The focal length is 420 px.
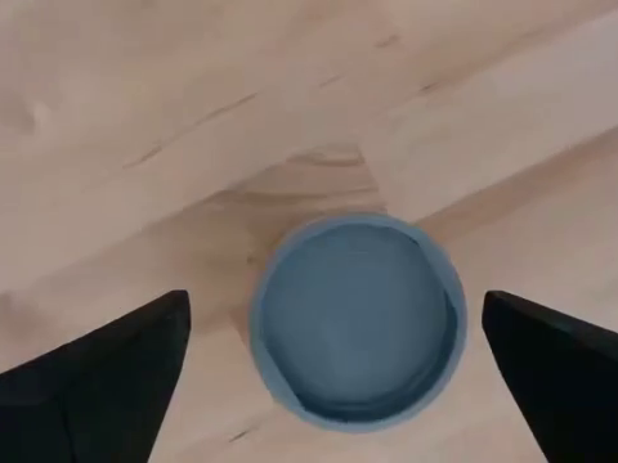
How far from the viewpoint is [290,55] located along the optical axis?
171 millimetres

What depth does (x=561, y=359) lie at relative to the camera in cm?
8.0

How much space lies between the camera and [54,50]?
0.543 ft

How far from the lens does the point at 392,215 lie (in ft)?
0.581

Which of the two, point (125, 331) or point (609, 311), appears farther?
point (609, 311)

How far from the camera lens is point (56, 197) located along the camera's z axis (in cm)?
16.9

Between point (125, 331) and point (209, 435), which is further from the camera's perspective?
point (209, 435)

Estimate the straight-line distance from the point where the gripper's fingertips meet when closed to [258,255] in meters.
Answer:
0.073

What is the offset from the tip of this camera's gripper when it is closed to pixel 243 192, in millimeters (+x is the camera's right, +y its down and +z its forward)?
(-36, -36, 64)

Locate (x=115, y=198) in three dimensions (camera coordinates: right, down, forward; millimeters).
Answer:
(-80, -13, 170)

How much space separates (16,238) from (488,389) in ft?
0.695

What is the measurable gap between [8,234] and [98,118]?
61mm

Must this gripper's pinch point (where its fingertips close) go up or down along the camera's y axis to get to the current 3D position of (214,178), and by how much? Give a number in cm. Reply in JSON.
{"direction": "up", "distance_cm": 4.2}

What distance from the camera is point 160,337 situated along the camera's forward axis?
8.6cm

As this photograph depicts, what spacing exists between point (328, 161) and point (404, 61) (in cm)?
5.3

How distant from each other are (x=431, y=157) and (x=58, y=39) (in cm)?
16.0

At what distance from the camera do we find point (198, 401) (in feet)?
0.580

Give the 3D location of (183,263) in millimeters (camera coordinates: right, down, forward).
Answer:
(-52, 13, 173)

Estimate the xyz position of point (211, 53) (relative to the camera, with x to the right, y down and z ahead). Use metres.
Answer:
(-0.040, -0.073, 0.169)

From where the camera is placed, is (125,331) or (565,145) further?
(565,145)

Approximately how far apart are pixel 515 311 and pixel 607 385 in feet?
0.082

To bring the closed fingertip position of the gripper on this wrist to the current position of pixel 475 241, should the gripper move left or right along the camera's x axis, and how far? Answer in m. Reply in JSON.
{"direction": "right", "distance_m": 0.063}

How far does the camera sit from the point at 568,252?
0.601 feet

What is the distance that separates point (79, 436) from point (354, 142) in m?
0.143

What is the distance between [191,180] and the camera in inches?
6.76
